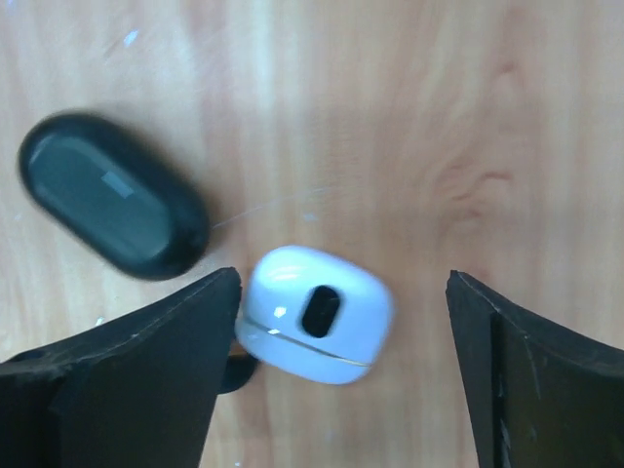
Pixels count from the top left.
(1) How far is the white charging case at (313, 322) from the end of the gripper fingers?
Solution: Estimated at 1.7 cm.
